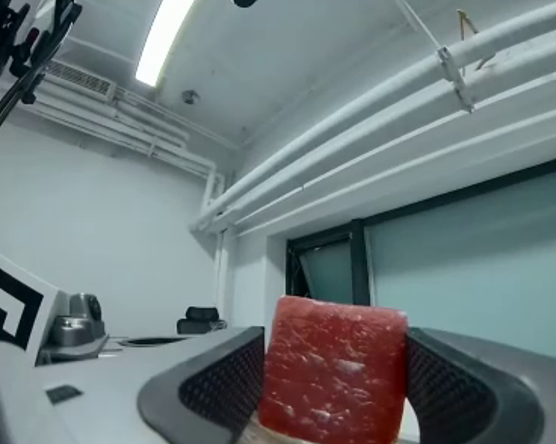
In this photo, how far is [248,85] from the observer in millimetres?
2341

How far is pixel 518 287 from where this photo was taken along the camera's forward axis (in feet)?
2.619

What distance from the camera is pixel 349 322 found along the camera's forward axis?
0.104 m

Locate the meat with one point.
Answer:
(331, 375)

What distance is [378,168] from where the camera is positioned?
1.403m

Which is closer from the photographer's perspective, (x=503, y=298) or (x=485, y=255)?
(x=503, y=298)

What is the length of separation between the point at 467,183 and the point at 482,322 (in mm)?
866

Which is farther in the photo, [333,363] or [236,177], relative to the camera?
[236,177]

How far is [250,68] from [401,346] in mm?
2665

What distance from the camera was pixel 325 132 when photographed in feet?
3.771

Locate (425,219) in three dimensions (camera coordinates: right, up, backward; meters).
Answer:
(1.028, 0.015, -1.388)

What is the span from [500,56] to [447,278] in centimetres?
128.5

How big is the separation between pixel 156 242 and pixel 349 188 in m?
2.331

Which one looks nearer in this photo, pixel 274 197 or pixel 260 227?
pixel 274 197

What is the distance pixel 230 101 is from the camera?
2.580 m

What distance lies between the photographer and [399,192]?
1.294 m

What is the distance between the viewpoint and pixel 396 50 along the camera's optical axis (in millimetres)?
1411

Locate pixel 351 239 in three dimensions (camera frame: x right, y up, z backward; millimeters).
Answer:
(601, -147, -1815)
